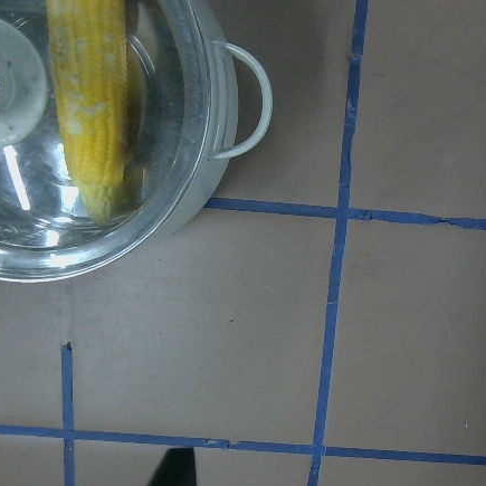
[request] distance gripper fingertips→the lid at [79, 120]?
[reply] 30.1 cm
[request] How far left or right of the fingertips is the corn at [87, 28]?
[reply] 15.9 cm left
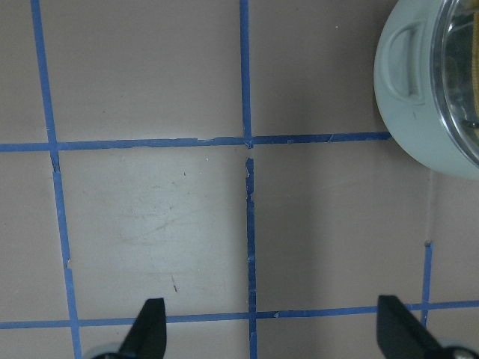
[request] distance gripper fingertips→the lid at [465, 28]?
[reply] 39.7 cm
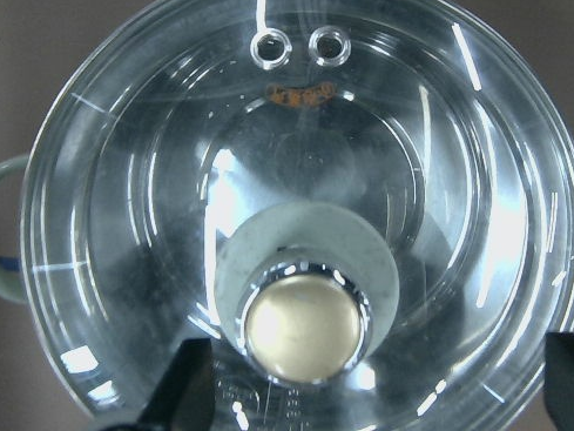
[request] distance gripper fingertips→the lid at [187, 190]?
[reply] 14.7 cm
